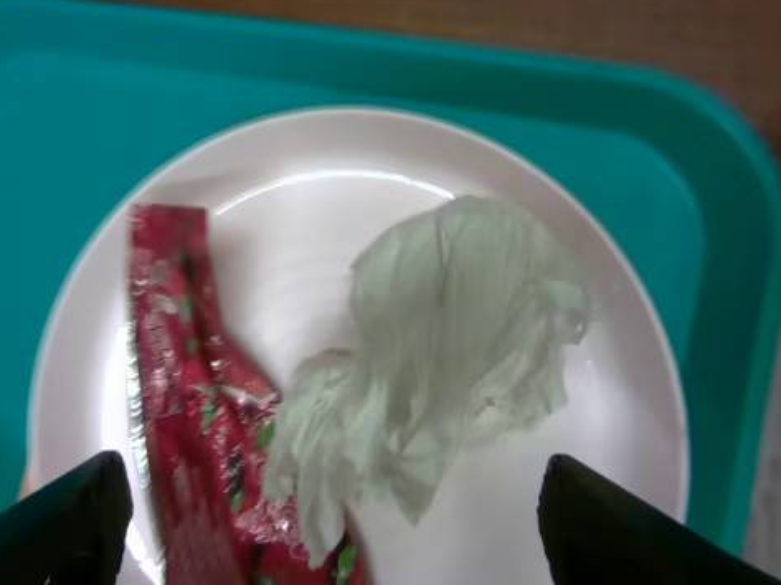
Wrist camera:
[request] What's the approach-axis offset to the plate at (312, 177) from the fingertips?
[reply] about 4.1 in
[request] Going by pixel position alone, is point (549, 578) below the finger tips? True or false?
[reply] true
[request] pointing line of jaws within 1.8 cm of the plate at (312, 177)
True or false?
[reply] false
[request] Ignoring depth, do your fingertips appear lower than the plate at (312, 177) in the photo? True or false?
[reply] true
